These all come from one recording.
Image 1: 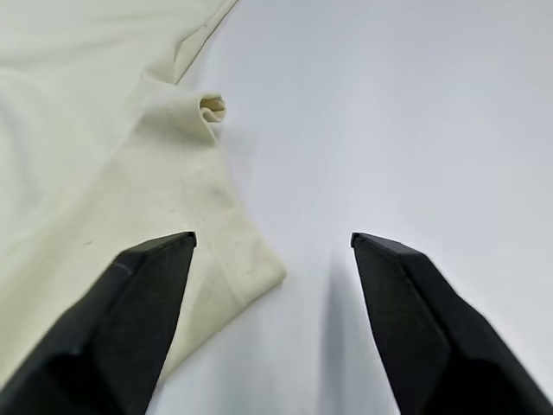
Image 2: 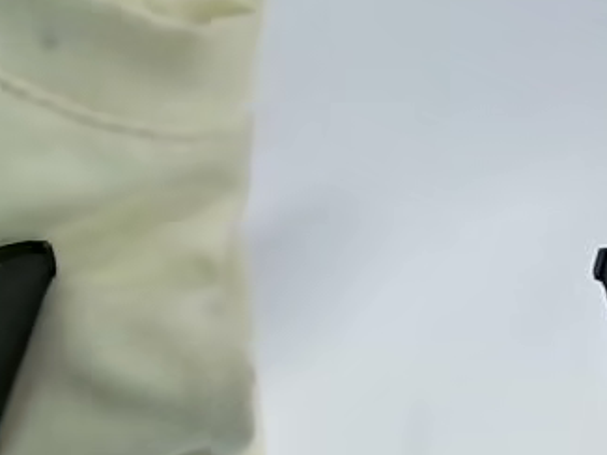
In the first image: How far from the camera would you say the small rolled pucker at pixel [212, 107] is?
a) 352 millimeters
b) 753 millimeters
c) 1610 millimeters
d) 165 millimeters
d) 165 millimeters
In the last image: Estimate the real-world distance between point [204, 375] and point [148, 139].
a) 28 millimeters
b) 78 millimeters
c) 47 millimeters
c) 47 millimeters
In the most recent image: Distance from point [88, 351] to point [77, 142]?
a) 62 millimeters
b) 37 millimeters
b) 37 millimeters
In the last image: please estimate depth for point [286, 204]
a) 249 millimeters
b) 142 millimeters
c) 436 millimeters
b) 142 millimeters
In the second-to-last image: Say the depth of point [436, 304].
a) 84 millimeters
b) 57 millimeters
b) 57 millimeters
